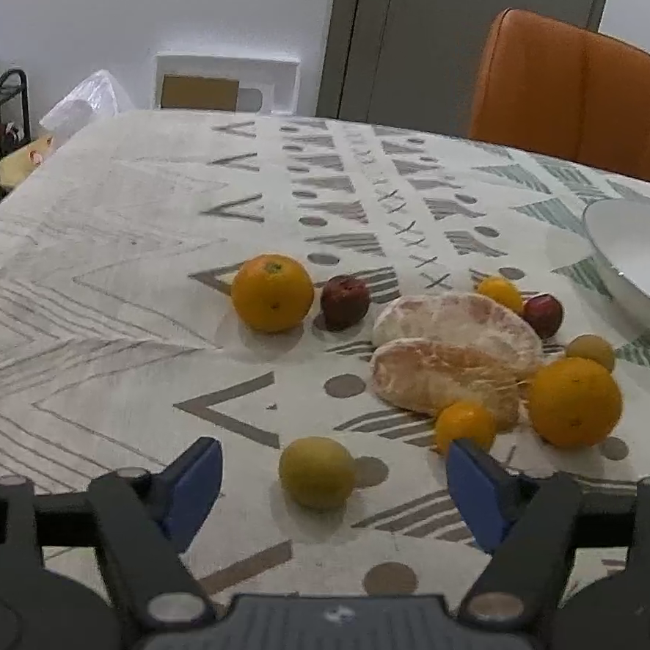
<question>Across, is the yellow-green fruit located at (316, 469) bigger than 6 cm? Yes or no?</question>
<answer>No</answer>
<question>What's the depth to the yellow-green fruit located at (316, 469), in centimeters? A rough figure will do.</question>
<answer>18 cm</answer>
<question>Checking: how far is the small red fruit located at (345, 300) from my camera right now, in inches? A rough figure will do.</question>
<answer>11 in</answer>
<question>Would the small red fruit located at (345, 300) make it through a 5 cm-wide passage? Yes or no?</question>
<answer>Yes</answer>
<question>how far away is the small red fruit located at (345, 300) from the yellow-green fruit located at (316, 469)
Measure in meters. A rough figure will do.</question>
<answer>0.11 m</answer>
